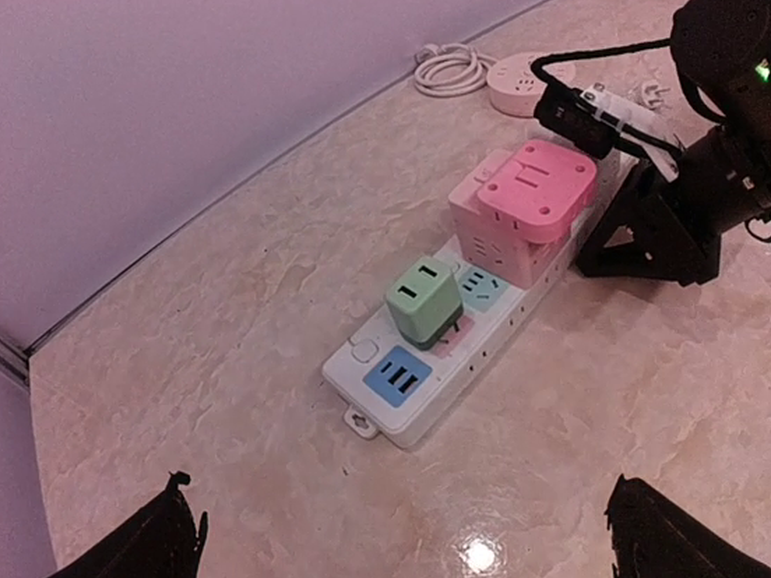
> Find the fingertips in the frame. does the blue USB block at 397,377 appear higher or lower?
The blue USB block at 397,377 is higher in the frame.
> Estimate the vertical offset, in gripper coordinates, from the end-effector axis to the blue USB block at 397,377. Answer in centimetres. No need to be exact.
The gripper's vertical error to the blue USB block at 397,377, expressed in its own frame, is 10 centimeters down.
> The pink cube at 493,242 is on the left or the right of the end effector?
Aligning the TCP with the pink cube at 493,242 requires a shift to the right.
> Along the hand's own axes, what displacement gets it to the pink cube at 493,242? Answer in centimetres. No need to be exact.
In the end effector's own frame, reaching the pink cube at 493,242 takes a move of 6 centimeters right, 3 centimeters down and 21 centimeters forward.
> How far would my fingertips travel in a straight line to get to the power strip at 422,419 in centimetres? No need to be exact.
The gap from the gripper tips to the power strip at 422,419 is around 20 centimeters.
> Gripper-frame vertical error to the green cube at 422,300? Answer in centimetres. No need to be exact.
The up/down offset of the green cube at 422,300 from the tool axis, in gripper coordinates, is 5 centimeters down.
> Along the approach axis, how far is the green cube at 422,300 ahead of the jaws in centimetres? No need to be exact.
The green cube at 422,300 lies ahead of the gripper tips, along the gripper axis, by 18 centimeters.
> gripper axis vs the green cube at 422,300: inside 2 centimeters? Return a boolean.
False
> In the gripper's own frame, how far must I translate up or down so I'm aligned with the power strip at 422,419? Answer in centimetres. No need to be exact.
The gripper's vertical error to the power strip at 422,419, expressed in its own frame, is 12 centimeters down.
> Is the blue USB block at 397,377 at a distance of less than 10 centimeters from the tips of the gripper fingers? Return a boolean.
False
